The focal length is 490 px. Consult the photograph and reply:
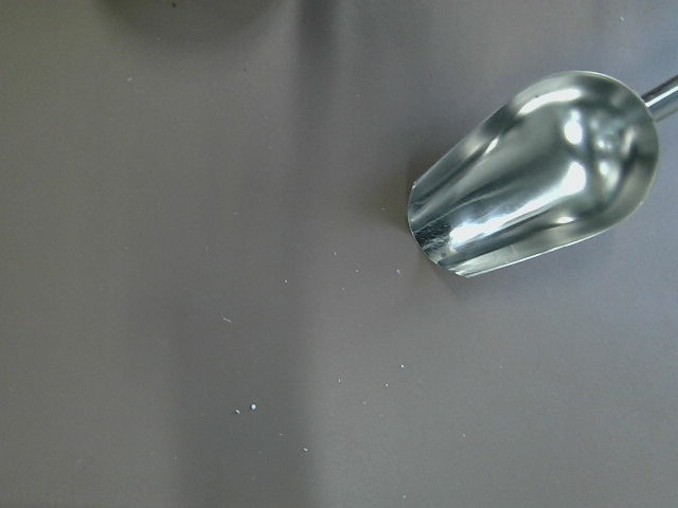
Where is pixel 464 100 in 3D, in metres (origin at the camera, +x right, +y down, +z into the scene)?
(0.083, -0.102, 0.326)

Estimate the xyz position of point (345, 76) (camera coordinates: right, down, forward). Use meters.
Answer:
(0.004, -0.118, 0.327)

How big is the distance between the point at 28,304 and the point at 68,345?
39mm

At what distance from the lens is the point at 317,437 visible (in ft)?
1.07

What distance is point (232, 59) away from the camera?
12.92 inches

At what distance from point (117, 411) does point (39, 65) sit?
0.784 feet

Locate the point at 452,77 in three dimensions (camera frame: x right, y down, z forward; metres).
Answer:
(0.075, -0.116, 0.326)

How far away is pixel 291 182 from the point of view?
0.33 m

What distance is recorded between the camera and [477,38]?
326mm

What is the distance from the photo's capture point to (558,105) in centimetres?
29.3

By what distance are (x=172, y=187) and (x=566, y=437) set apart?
310mm

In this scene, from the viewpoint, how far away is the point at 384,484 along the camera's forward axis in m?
0.32

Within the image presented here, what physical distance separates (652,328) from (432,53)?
0.23 meters

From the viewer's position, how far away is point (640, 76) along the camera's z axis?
32.5 centimetres

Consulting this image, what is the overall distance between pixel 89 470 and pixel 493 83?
1.225 feet

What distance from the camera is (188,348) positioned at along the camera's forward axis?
326 millimetres

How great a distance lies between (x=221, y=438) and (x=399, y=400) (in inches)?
4.76

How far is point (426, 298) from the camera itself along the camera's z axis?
1.066 ft
